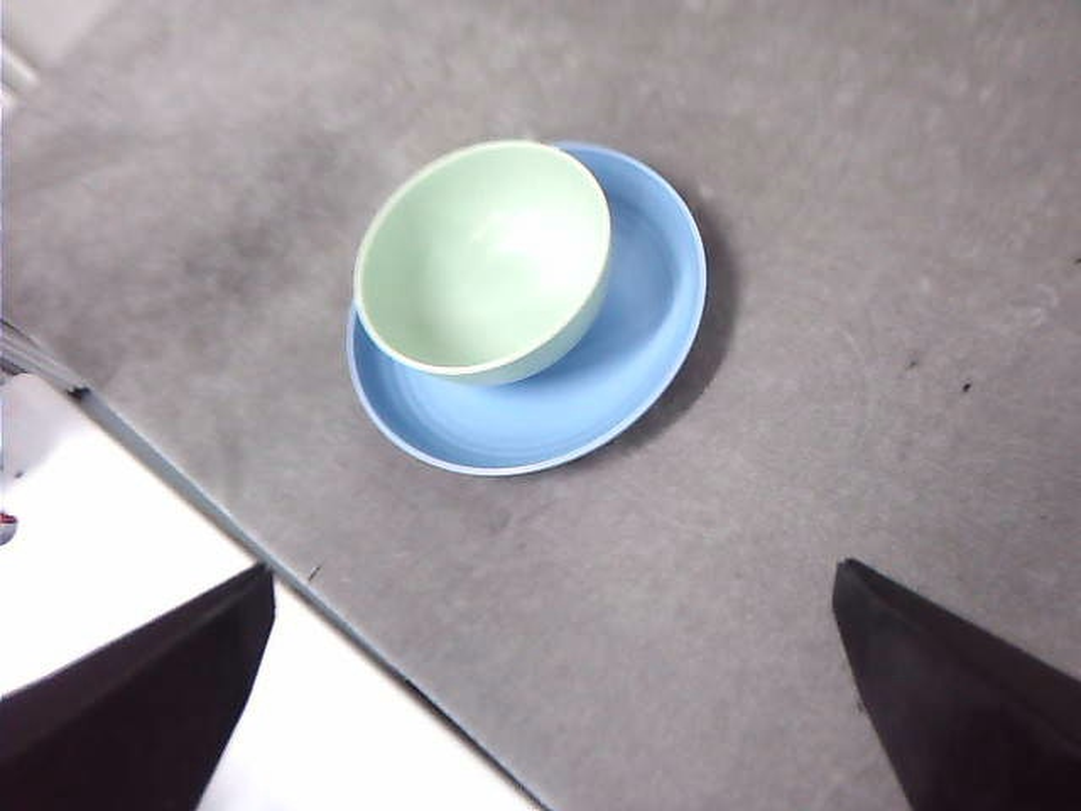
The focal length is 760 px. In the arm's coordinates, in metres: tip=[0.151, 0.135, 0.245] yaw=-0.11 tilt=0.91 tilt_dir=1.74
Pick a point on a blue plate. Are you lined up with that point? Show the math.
Blue plate: at (534, 423)
Where the gripper would land if lowered vertically: (736, 727)
Error right in the picture: about -0.084 m
Error up in the picture: about 0.143 m
Picture right, in the arm's axes = (cos(yaw), sin(yaw)) = (cos(-0.11), sin(-0.11)) = (0.994, -0.110)
Picture up, in the arm's axes = (-sin(yaw), cos(yaw)) = (0.110, 0.994)
Move = error right * picture right + error up * picture up = -0.084 * (0.994, -0.110) + 0.143 * (0.110, 0.994) = (-0.068, 0.151) m
Target = tip + move = (0.151, 0.135) + (-0.068, 0.151) = (0.083, 0.286) m
Length of the move = sqrt((-0.068)^2 + 0.151^2) = 0.166 m
Lined up (within 0.02 m)? 0.166 >= 0.02, so no
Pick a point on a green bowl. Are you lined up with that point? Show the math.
Green bowl: at (482, 261)
Where the gripper would land if lowered vertically: (736, 727)
Error right in the picture: about -0.112 m
Error up in the picture: about 0.241 m
Picture right, in the arm's axes = (cos(yaw), sin(yaw)) = (cos(-0.11), sin(-0.11)) = (0.994, -0.110)
Picture up, in the arm's axes = (-sin(yaw), cos(yaw)) = (0.110, 0.994)
Move = error right * picture right + error up * picture up = -0.112 * (0.994, -0.110) + 0.241 * (0.110, 0.994) = (-0.085, 0.252) m
Target = tip + move = (0.151, 0.135) + (-0.085, 0.252) = (0.066, 0.387) m
Length of the move = sqrt((-0.085)^2 + 0.252^2) = 0.266 m
Lined up (within 0.02 m)? 0.266 >= 0.02, so no
